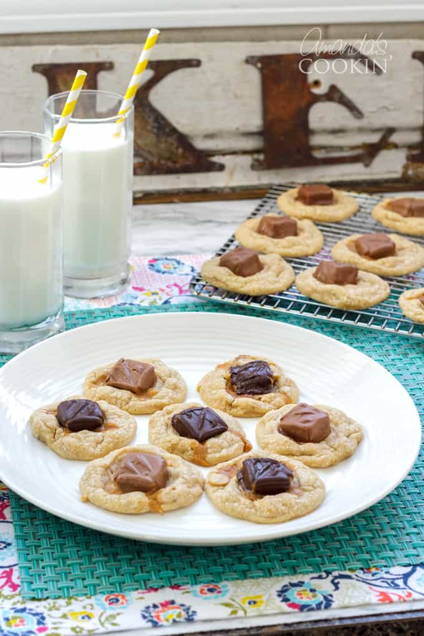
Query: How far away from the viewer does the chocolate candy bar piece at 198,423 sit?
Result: 75.8 centimeters
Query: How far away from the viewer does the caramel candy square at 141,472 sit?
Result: 71.0 centimeters
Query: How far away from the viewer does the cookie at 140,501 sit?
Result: 69.6 centimeters
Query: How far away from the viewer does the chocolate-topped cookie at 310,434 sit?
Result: 75.5 centimeters
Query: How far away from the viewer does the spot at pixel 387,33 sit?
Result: 116.5 centimeters
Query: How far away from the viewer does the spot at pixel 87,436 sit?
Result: 75.4 centimeters
